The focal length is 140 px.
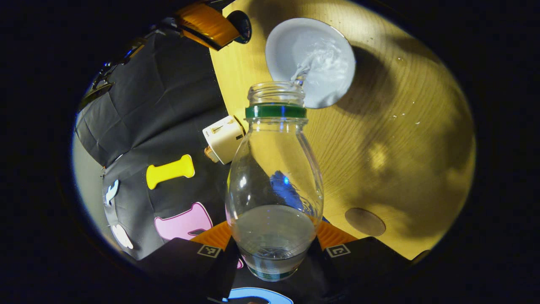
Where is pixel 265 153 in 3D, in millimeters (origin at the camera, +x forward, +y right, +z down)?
(69, -2, -1)

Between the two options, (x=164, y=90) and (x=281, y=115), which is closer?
(x=281, y=115)

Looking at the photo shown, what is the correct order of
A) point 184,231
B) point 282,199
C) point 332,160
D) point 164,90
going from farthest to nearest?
point 164,90, point 184,231, point 332,160, point 282,199

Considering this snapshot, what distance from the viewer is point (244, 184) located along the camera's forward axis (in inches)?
2.69

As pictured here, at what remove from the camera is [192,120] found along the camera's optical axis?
1.924ft

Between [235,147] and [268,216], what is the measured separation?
21.18 inches

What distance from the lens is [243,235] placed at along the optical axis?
71 mm

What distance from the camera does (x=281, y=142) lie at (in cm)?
7.0

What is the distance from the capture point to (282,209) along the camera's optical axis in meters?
0.066

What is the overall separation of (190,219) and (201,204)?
0.092 m

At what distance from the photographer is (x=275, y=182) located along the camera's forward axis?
6.6cm

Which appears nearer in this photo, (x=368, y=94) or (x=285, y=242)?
(x=285, y=242)

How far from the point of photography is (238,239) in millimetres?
73

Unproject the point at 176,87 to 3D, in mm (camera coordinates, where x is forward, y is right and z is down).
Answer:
(556, -539, -439)

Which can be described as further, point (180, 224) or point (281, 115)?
point (180, 224)

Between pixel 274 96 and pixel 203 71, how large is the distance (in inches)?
33.98

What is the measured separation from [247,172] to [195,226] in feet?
1.703

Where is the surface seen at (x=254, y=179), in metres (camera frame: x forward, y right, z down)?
(0.067, -0.008, 0.015)

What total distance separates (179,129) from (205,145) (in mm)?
167

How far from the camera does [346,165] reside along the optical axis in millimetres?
191

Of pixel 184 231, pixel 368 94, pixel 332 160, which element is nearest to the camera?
pixel 368 94

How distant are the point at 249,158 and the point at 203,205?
577 millimetres

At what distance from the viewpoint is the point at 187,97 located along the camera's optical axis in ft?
1.922
